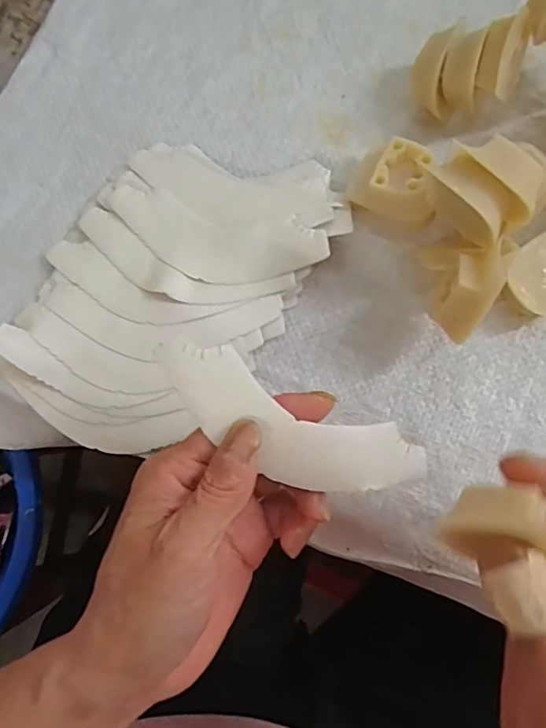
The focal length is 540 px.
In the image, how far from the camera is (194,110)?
1.036ft

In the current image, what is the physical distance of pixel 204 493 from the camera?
200mm

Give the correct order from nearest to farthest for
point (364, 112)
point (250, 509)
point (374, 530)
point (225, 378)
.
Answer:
1. point (225, 378)
2. point (250, 509)
3. point (374, 530)
4. point (364, 112)

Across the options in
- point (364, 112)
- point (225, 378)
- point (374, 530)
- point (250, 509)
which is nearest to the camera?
point (225, 378)

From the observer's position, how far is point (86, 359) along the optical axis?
10.84 inches

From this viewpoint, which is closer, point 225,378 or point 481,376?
point 225,378

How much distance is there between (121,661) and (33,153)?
0.267 metres

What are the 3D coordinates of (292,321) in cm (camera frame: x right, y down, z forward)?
(1.0, -2.3, 29.0)

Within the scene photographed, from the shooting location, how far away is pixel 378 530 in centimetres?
27.1

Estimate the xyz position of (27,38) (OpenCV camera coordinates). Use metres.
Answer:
(-0.149, -0.198, 0.327)

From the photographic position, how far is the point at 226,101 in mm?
317

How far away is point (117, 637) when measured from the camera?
18.8 cm

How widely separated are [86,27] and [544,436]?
35.1 cm

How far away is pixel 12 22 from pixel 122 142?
110mm

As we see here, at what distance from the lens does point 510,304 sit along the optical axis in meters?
0.291

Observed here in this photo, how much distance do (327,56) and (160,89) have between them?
101 millimetres

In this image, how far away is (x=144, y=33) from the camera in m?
0.327

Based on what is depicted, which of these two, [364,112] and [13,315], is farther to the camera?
[364,112]

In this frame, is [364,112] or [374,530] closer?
[374,530]

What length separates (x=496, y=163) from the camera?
23.3cm

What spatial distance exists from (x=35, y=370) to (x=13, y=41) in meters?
0.209

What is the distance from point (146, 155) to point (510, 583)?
0.275 meters

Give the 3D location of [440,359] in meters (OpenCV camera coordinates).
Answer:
(0.089, -0.002, 0.287)
